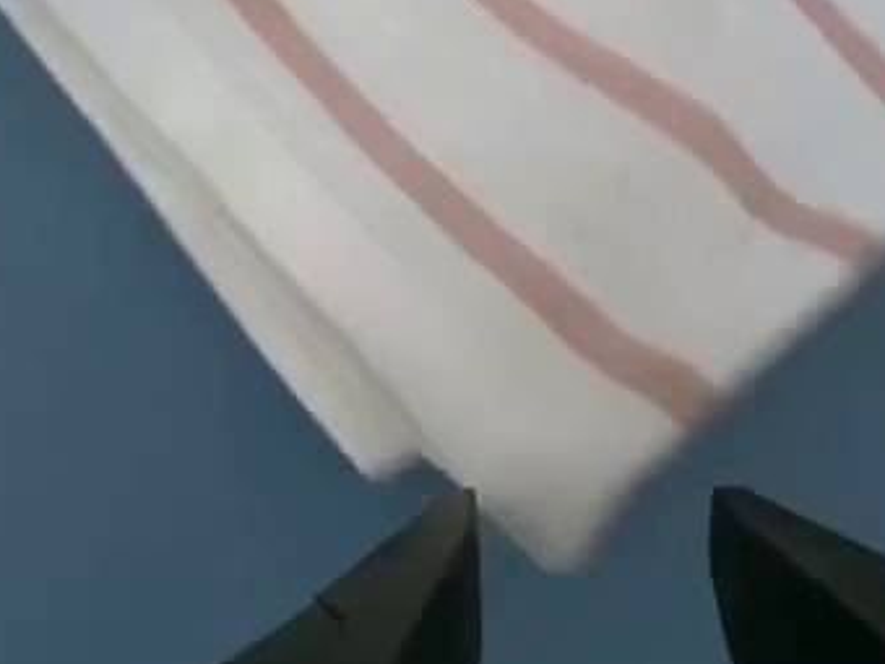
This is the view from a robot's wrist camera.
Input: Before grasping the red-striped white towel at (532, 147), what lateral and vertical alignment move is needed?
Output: 0.7 cm left and 4.5 cm up
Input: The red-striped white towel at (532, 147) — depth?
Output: 14.4 cm
